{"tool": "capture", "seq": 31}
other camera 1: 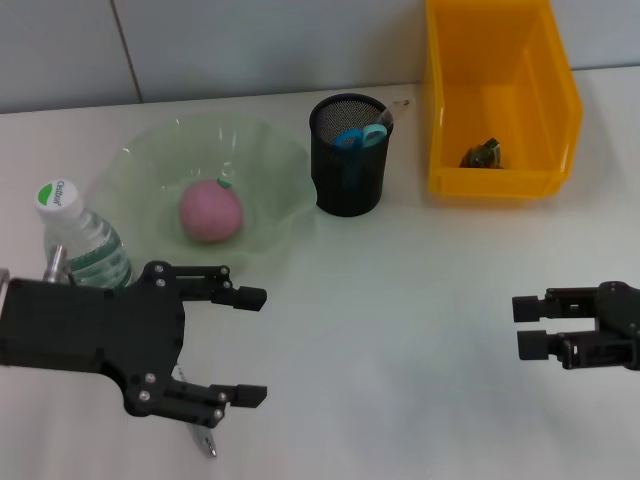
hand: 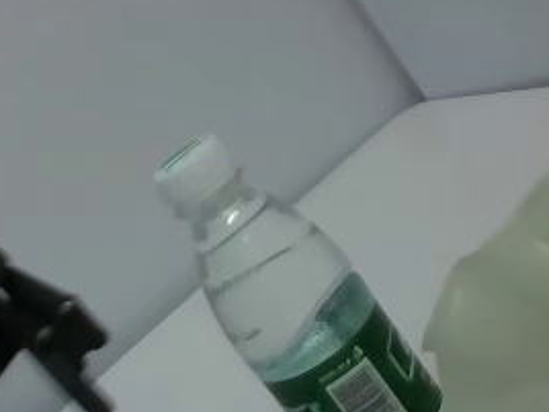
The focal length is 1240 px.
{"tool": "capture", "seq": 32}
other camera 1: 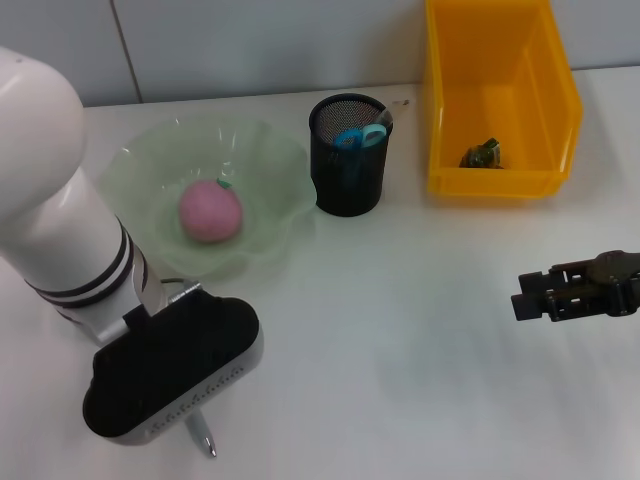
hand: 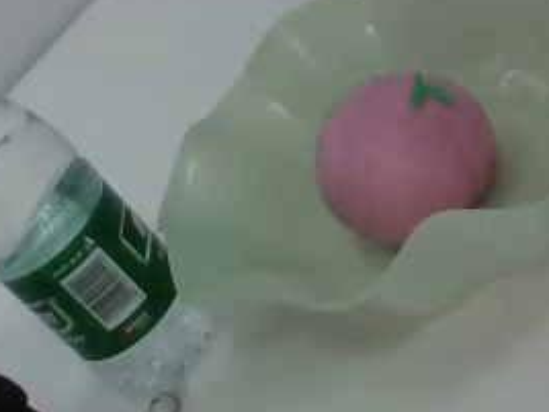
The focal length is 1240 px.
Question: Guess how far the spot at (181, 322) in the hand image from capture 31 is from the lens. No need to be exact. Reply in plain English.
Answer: The spot at (181, 322) in the hand image from capture 31 has a depth from the camera of 904 mm.

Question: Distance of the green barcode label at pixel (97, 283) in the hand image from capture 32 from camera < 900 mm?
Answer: Yes

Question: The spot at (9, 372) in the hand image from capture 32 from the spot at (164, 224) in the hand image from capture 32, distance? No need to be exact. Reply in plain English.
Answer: Going straight from the spot at (9, 372) in the hand image from capture 32 to the spot at (164, 224) in the hand image from capture 32 covers 160 mm.

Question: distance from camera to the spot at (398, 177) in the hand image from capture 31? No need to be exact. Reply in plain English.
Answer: The camera sees the spot at (398, 177) in the hand image from capture 31 at a depth of 887 mm.

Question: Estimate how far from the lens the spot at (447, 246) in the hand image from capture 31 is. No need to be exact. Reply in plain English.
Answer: The range from the camera to the spot at (447, 246) in the hand image from capture 31 is 731 mm.

